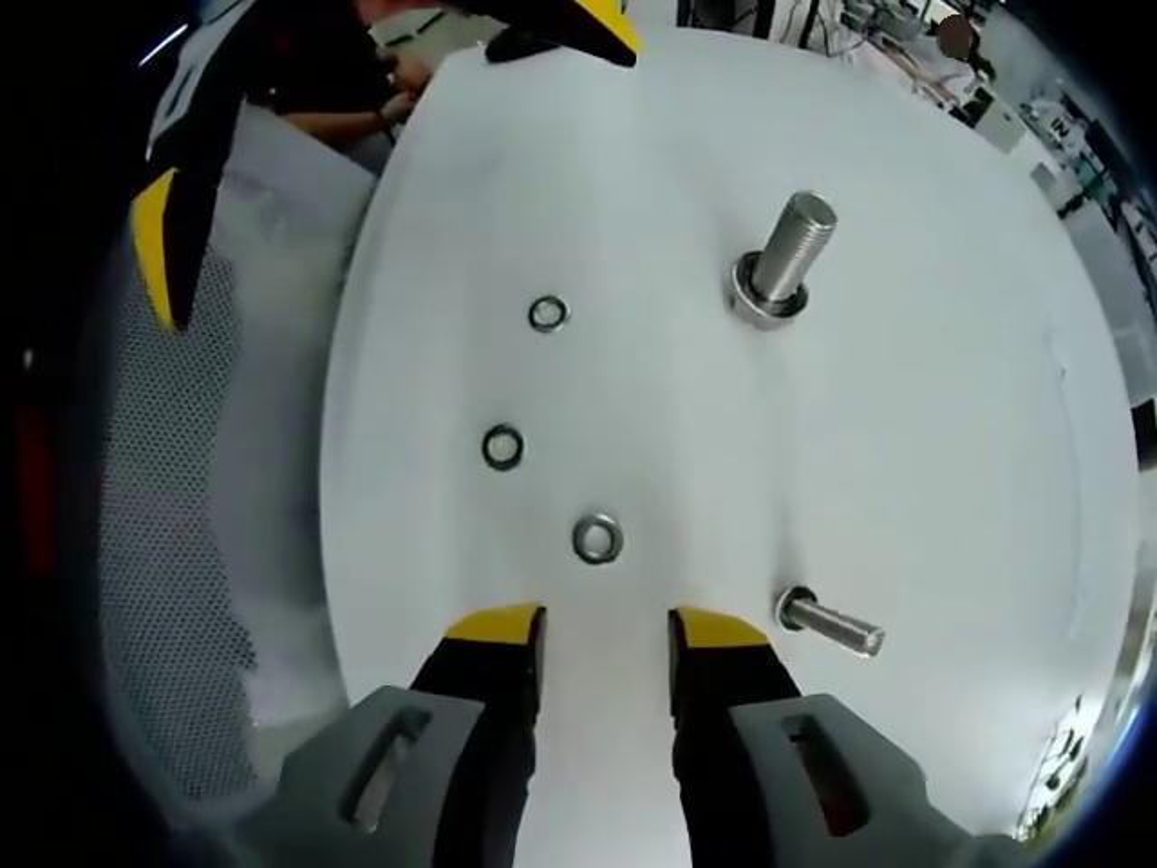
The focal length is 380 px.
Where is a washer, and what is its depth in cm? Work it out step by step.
Pixel: (597, 537)
Edge pixels: (597, 514), (597, 565)
Size in the image = 565 - 514 = 51 px
Physical size ≈ 2.0 cm
Depth = focal length × physical size / size in the image = 380 × 2.0 / 51 = 14.9 cm
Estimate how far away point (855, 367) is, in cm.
15.1
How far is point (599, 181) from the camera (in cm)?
18.1
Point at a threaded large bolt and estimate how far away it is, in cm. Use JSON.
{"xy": [781, 257], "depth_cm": 11.8}
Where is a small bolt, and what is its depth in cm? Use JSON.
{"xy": [828, 624], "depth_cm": 9.8}
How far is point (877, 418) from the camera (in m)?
0.146
